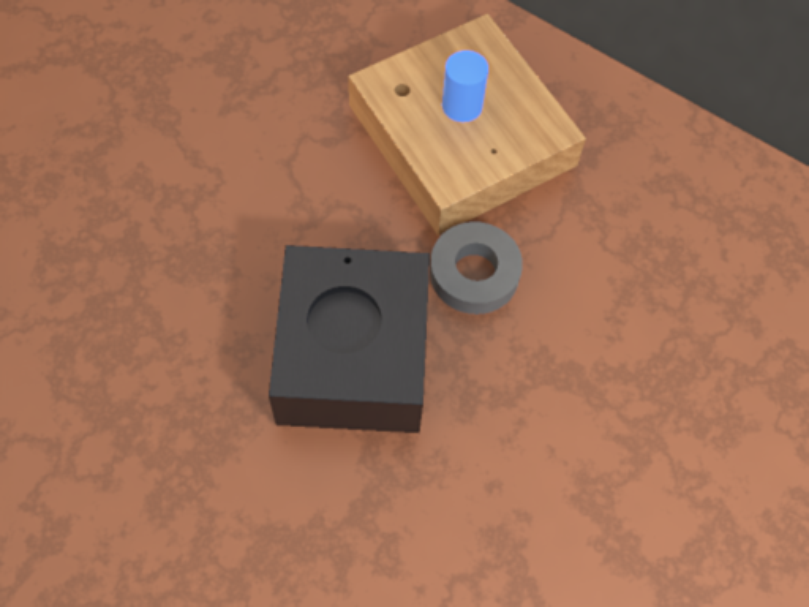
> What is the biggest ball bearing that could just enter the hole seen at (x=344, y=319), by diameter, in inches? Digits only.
2
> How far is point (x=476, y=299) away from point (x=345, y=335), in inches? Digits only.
4
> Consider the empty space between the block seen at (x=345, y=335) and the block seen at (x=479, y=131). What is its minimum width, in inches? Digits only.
2
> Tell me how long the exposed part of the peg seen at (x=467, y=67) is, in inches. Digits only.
2
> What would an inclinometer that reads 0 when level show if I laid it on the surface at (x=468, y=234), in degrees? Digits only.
1
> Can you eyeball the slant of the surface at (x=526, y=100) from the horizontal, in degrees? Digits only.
0
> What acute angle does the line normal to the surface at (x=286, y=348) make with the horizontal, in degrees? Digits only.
90
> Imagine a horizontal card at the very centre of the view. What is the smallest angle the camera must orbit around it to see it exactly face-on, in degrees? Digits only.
26
